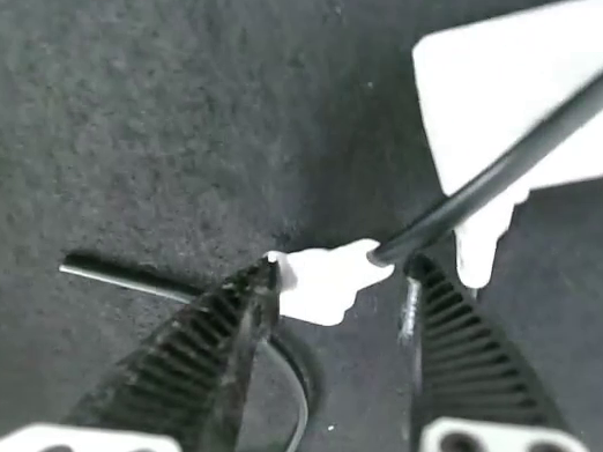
Compare the depth of the spot at [165, 253] and the white outlet block at [501, 84]. Which is farther?
(1) the white outlet block at [501, 84] (2) the spot at [165, 253]
(2) the spot at [165, 253]
Depth check: is the spot at [147, 320] in front of the spot at [505, 153] from the camera's point of view?
(1) No (2) Yes
(1) No
Which one is more distant from the lens: the spot at [565, 392] or the spot at [177, 54]?
(1) the spot at [565, 392] (2) the spot at [177, 54]
(1) the spot at [565, 392]
If you stretched a string from the spot at [565, 392] straight to the spot at [505, 153], how long would it be?
(1) 4 inches (2) 2 inches
(1) 4 inches
Determine whether the spot at [452, 187] is positioned at a distance of less than 6 inches from the camera.
(1) No (2) Yes
(2) Yes
At what distance from the camera does the spot at [431, 54] appear?
(1) 8 inches (2) 4 inches (3) 2 inches
(2) 4 inches
